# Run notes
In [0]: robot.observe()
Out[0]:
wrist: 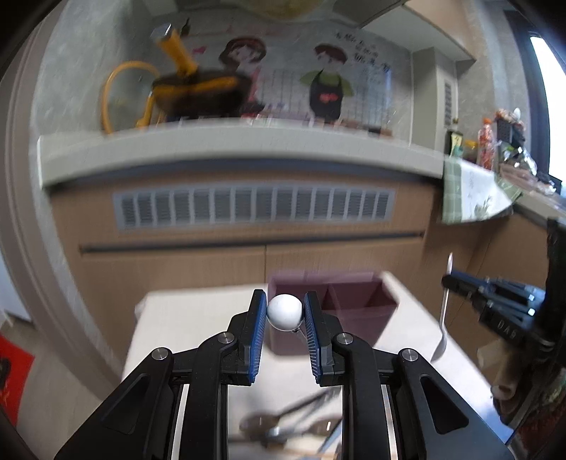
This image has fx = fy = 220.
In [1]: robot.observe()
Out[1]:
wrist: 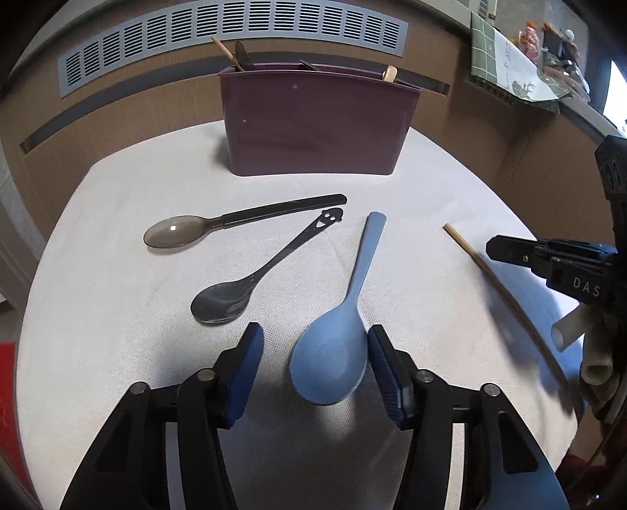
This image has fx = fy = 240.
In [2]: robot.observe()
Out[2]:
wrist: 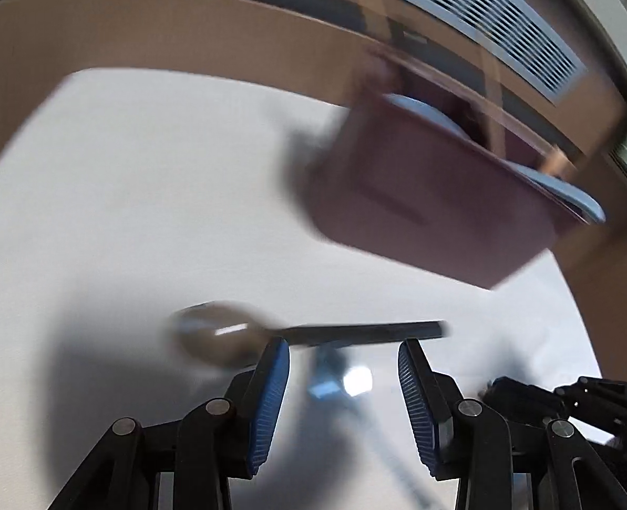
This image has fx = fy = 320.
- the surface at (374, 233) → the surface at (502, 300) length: 13 centimeters.
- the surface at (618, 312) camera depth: 55 centimeters.
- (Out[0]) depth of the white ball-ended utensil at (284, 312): 11 centimeters.
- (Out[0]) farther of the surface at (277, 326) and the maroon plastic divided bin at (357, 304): The maroon plastic divided bin at (357, 304).
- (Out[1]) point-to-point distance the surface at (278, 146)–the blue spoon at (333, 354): 18 centimeters.
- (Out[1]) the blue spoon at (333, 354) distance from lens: 11 centimeters.
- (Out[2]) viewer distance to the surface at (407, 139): 15 centimeters.
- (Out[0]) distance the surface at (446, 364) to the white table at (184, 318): 50 centimeters.
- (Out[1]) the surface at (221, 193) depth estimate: 20 centimeters.
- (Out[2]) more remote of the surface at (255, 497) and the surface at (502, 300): The surface at (502, 300).
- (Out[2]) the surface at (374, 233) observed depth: 20 centimeters.
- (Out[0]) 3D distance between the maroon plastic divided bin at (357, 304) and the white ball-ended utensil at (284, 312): 29 centimeters.
